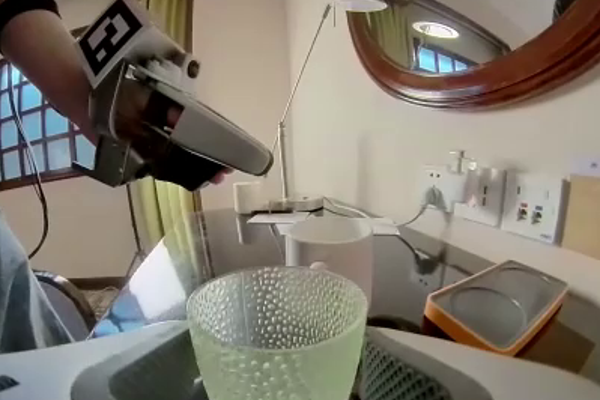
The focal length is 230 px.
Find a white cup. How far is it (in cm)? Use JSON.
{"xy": [337, 244], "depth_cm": 17.6}
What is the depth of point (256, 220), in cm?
60.1
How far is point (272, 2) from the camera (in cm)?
114.8
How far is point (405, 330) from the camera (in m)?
0.18
